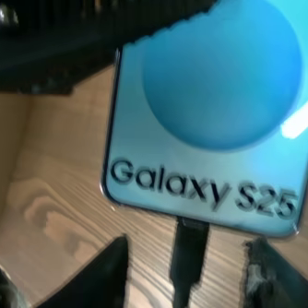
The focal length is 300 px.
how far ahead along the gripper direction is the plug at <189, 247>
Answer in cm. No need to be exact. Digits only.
1

